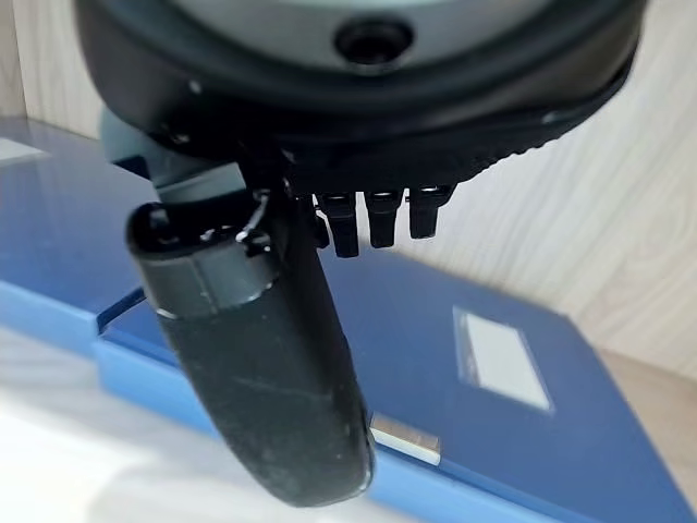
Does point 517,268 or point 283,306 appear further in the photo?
point 517,268

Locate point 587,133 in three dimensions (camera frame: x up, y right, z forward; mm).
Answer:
(144, 254, 350)

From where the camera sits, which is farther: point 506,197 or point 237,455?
point 506,197

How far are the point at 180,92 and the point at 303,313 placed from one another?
40 millimetres

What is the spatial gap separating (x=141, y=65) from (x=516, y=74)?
51 mm

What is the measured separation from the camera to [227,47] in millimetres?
42

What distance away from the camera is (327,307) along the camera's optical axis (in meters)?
0.071

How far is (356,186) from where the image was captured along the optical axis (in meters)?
0.072

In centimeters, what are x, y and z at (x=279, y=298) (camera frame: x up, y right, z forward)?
(-0.5, -1.2, 6.0)

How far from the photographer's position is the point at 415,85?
1.83 inches

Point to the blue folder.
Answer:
[469, 369]

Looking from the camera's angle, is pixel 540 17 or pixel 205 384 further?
pixel 205 384

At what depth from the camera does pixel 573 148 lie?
36.1 centimetres

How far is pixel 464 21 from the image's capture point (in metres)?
0.043

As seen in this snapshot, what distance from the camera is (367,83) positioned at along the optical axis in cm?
4.6

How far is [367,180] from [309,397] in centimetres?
4.7

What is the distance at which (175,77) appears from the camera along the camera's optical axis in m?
0.045
